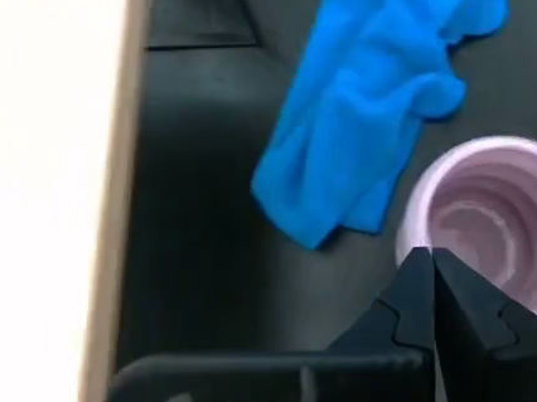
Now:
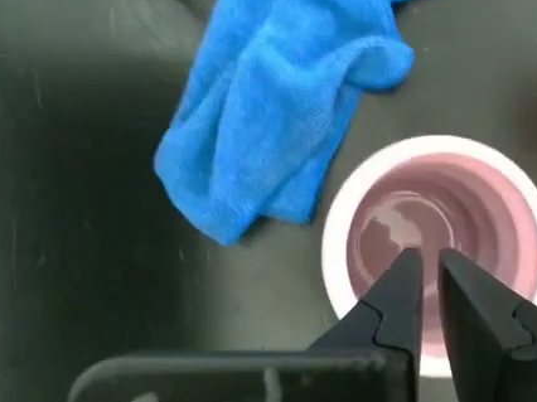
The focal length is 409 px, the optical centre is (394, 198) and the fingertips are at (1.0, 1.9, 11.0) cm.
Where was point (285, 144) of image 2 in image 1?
[359, 165]
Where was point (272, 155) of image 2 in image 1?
[349, 175]
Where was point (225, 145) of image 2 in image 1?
[311, 166]
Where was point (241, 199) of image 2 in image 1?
[323, 211]
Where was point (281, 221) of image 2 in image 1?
[357, 230]
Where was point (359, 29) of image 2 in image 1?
[419, 69]
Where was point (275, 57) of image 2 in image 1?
[351, 95]
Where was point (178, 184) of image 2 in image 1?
[272, 199]
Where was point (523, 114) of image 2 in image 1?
out of view
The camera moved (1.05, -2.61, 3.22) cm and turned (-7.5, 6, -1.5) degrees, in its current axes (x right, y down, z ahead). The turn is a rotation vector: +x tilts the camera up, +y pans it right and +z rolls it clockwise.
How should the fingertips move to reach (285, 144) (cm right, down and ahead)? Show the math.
Same point in image 1: (359, 165)
Lens distortion: small
Corrected for the turn = (359, 165) rotated by (7.5, -6, 1.5) degrees = (316, 108)
Disparity in y = 108 − 144 = -36 px
Pixels from centre = 108 − 198 = -90 px
Depth = (focal length × move down − pixels from centre × move ahead) / disparity = (409 × (-2.61) − (-90) × 3.22) / (-36) = (-1067.49 − (-289.8)) / (-36) = -777.69 / (-36) = 21.6 cm
Right of the camera = (x − centre x) × depth / focal length = (285 − 394) × 21.6 / 409 = -5.8 cm
Down from the camera = (y − centre y) × depth / focal length = (144 − 198) × 21.6 / 409 = -2.9 cm
Offset = (right, down, depth) − fingertips = (-5.8, -2.9, 21.6) − (1.0, 1.9, 11.0) = (-6.8, -4.8, 10.6) cm
Would closing now pinch that exact spot? no
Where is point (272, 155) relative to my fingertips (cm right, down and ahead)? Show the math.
Same point in image 1: (349, 175)
Lens distortion: small
Corrected for the turn = (349, 175) rotated by (7.5, -6, 1.5) degrees = (305, 118)
Disparity in y = 118 − 155 = -37 px
Pixels from centre = 118 − 198 = -80 px
Depth = (focal length × move down − pixels from centre × move ahead) / disparity = (409 × (-2.61) − (-80) × 3.22) / (-37) = (-1067.49 − (-257.6)) / (-37) = -809.89 / (-37) = 21.9 cm
Right of the camera = (x − centre x) × depth / focal length = (272 − 394) × 21.9 / 409 = -6.5 cm
Down from the camera = (y − centre y) × depth / focal length = (155 − 198) × 21.9 / 409 = -2.3 cm
Offset = (right, down, depth) − fingertips = (-6.5, -2.3, 21.9) − (1.0, 1.9, 11.0) = (-7.5, -4.2, 10.9) cm
Would closing now pinch that exact spot? no
